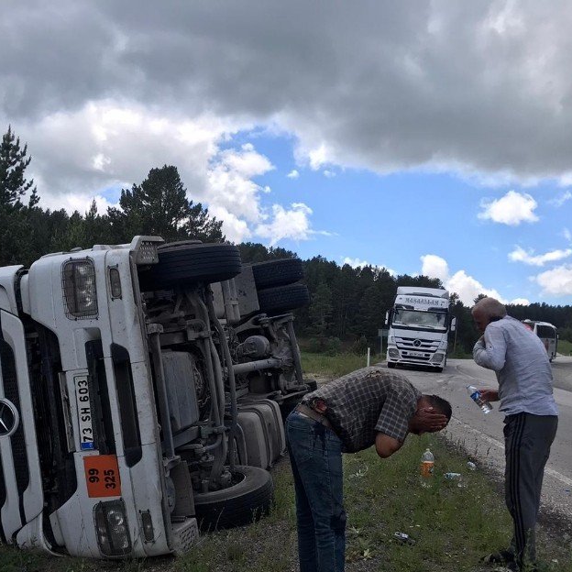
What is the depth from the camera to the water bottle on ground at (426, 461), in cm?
605.5
